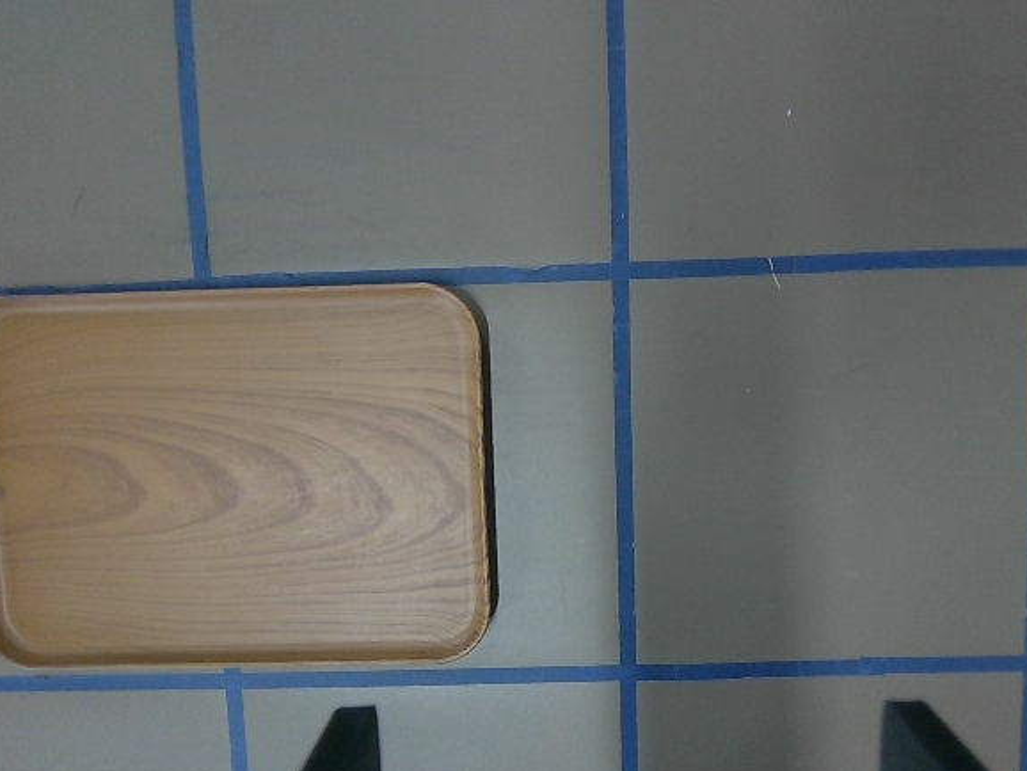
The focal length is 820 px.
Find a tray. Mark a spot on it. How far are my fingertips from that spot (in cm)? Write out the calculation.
Where the fingertips would meet: at (624, 724), depth ≈ 16.0 cm
Tray: at (238, 475), depth ≈ 49.3 cm
Ahead = object depth − fingertip depth = 49.3 − 16.0 = 33.3 cm
Right of the fingertips ≈ -20.7 cm
Down from the fingertips ≈ -2.8 cm
Straight-line distance = √(ahead² + right² + down²) = √(33.3² + (-20.7)² + (-2.8)²) = 39.3 cm
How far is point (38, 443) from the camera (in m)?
0.493
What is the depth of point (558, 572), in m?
0.496
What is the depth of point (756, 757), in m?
0.506
